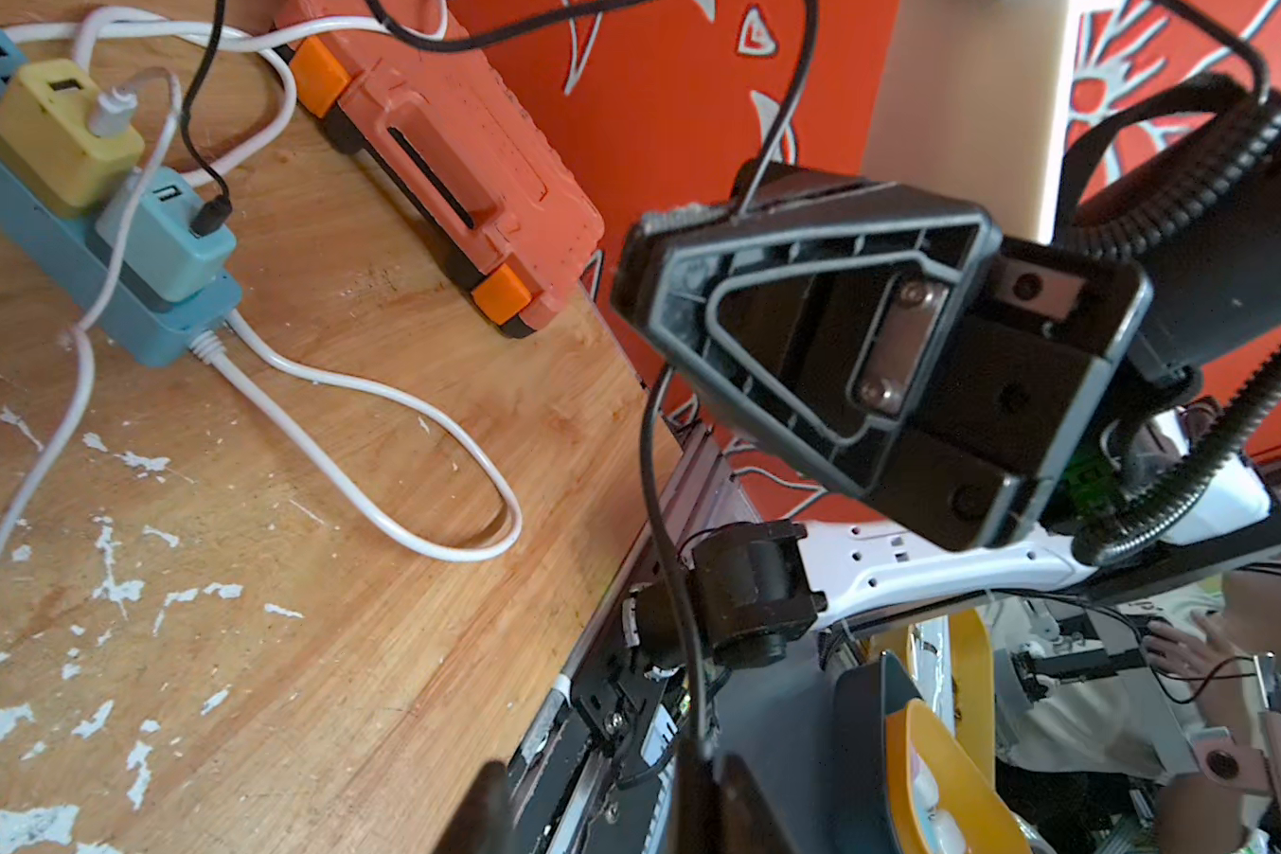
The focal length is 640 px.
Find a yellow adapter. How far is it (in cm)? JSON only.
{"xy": [71, 164], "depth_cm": 25.5}
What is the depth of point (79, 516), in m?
0.264
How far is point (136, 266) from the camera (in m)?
0.274
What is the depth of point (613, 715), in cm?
44.9
